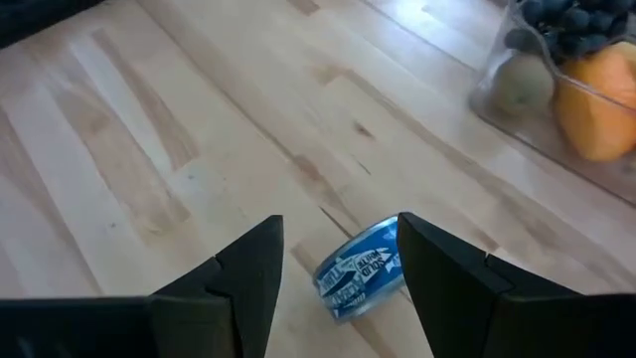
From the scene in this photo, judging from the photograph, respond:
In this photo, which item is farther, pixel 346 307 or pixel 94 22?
pixel 94 22

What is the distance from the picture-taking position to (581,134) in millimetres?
270

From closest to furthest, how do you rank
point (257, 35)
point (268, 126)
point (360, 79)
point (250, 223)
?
point (250, 223), point (268, 126), point (360, 79), point (257, 35)

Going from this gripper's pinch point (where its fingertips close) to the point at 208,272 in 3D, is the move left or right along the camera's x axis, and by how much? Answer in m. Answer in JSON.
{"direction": "left", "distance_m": 0.033}

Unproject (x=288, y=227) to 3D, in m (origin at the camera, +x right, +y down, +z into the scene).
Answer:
(-0.023, 0.043, 0.272)

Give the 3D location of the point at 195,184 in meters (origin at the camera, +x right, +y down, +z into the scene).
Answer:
(-0.110, 0.008, 0.293)

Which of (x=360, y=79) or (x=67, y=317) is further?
(x=360, y=79)

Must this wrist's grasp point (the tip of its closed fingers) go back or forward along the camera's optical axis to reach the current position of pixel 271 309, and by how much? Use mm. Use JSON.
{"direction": "back", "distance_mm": 21}

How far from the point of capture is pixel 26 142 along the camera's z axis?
12.51 inches

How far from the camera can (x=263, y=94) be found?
1.108ft

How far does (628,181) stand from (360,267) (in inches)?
10.64

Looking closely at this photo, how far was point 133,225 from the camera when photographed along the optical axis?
27.6cm

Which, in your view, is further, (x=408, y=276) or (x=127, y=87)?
(x=127, y=87)

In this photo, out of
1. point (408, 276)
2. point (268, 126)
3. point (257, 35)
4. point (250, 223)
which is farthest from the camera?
point (257, 35)

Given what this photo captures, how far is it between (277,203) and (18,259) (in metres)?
0.218

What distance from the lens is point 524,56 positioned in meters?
0.276

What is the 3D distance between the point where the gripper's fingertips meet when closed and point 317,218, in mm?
168

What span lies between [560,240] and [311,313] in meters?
0.210

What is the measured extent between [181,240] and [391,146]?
20.4 cm

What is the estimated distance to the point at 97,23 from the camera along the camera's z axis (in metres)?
0.396

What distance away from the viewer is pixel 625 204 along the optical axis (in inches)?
10.72

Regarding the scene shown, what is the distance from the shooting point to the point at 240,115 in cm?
32.6

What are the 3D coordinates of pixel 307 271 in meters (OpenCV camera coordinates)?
(-0.007, 0.076, 0.256)

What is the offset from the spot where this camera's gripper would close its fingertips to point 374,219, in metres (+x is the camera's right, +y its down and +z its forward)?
(0.038, 0.018, 0.165)

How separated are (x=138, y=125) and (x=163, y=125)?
26 mm

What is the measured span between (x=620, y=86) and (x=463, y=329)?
0.312 metres

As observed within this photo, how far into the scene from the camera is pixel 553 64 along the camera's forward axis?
0.915ft
